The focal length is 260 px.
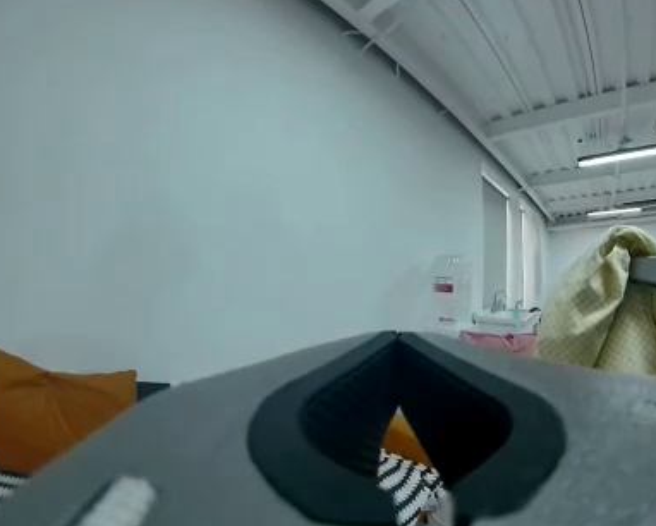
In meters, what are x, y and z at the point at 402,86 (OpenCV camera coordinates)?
(0.518, -1.314, 1.592)

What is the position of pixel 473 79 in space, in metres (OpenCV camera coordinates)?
(1.161, -1.500, 1.565)

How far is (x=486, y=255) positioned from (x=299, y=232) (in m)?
2.195

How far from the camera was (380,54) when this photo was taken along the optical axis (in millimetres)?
1455

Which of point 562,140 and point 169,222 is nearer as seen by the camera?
point 169,222

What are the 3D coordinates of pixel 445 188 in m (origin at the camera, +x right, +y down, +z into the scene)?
(0.960, -0.599, 1.917)

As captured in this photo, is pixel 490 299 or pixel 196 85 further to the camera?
pixel 490 299

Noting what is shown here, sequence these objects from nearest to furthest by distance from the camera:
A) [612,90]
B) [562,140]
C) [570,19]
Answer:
[570,19]
[612,90]
[562,140]

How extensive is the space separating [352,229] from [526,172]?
3182 millimetres

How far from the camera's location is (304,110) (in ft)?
3.896

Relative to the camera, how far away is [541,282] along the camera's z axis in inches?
144.02

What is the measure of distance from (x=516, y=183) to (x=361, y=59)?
118.58 inches

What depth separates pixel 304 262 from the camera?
125.2 cm

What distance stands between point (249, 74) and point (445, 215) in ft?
5.542

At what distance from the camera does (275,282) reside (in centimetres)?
117.8

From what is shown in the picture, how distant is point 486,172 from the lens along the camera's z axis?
7.921 ft

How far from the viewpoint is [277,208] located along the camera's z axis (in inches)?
45.71

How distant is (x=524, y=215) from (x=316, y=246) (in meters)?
3.679

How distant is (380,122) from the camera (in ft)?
4.858

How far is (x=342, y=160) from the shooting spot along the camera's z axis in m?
1.341

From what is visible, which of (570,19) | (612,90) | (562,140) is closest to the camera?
(570,19)

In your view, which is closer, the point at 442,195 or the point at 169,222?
the point at 169,222

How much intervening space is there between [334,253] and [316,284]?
178 mm
